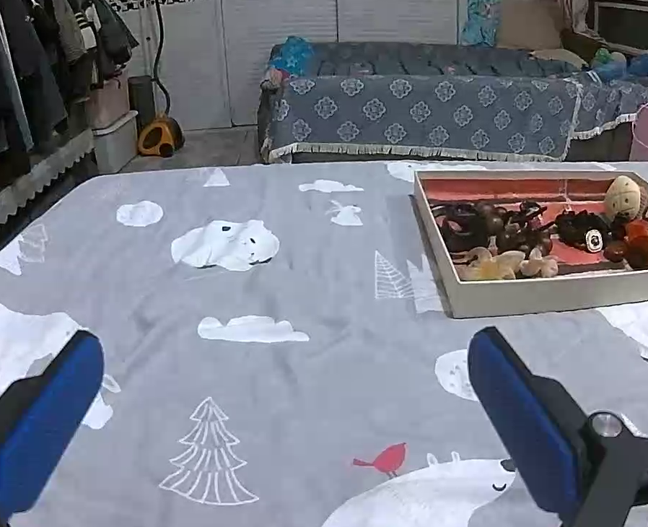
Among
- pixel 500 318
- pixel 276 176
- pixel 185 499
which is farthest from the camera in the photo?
pixel 276 176

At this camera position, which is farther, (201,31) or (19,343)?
(201,31)

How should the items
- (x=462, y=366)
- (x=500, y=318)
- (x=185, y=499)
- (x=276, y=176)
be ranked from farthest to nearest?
(x=276, y=176)
(x=500, y=318)
(x=462, y=366)
(x=185, y=499)

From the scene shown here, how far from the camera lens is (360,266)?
40.7 cm

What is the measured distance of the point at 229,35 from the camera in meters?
3.118

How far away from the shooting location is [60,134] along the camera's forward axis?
2028mm

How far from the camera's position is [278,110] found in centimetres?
151.7

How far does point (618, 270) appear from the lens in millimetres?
373

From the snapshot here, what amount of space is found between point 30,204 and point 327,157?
4.474 feet

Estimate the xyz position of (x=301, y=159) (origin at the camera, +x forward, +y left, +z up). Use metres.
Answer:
(1.613, 0.080, 0.382)

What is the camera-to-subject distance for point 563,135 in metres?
1.641

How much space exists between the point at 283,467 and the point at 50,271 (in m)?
0.310

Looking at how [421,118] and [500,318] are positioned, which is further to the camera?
[421,118]

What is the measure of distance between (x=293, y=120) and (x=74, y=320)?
1.345 meters

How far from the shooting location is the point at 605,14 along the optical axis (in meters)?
2.645

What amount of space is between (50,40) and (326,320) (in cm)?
193.9

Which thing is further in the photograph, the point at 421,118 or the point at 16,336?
the point at 421,118

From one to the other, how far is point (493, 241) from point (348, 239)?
146 mm

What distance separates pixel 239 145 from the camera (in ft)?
10.285

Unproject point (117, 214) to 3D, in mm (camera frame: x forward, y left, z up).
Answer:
(491, 247, 55)

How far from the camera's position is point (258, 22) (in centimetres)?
309.1

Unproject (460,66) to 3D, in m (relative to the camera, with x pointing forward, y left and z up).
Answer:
(2.726, -0.960, 1.312)

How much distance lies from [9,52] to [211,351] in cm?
170.6
